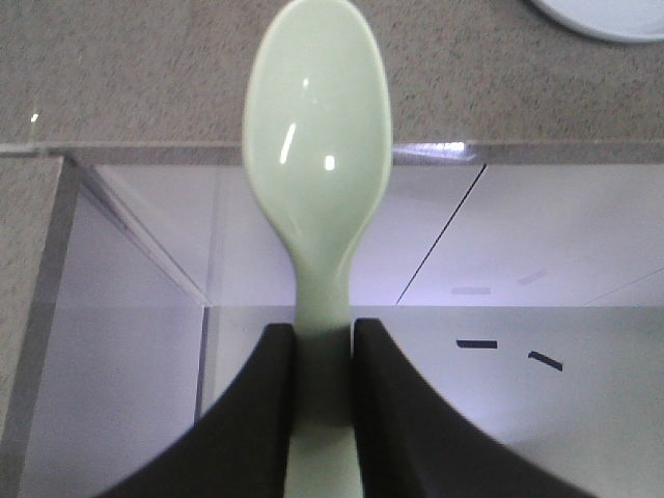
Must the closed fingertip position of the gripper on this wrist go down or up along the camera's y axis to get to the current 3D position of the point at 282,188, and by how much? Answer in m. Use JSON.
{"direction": "up", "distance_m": 0.039}

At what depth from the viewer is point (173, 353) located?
88.9cm

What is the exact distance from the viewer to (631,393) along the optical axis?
3.789ft

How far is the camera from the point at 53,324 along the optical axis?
17.74 inches

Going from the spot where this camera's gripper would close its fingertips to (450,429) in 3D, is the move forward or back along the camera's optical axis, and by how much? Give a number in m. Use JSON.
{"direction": "back", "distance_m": 0.045}

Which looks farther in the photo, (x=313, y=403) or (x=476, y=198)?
(x=476, y=198)

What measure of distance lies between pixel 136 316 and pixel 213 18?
40.4 cm

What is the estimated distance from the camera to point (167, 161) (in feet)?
1.531

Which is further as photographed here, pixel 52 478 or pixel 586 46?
pixel 586 46

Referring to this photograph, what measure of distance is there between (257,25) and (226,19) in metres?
0.031

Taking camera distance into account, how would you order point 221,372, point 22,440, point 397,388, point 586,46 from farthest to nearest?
1. point 221,372
2. point 586,46
3. point 22,440
4. point 397,388

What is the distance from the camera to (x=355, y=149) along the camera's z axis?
0.113m

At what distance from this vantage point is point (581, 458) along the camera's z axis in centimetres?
112.2

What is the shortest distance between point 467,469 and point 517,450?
1192 mm

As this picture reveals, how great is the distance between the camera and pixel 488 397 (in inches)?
45.31

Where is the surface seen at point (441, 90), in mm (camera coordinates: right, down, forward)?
(107, -124, 466)

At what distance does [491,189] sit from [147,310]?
1.658 feet

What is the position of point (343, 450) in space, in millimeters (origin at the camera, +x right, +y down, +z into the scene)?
(5, 55, 127)

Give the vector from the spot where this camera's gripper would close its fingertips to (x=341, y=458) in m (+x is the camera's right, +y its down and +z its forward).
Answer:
(0.005, 0.027, 0.009)

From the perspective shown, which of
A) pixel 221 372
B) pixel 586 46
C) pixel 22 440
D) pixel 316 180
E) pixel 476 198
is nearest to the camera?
pixel 316 180

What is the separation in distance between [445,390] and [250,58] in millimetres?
923

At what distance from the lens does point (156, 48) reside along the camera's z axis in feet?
1.592

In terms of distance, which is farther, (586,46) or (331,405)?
(586,46)

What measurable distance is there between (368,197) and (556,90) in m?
0.422

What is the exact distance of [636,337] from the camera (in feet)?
3.889

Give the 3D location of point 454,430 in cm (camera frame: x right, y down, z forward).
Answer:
(1.9, 2.9, 7.5)

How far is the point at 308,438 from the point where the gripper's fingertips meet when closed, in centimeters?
2.0
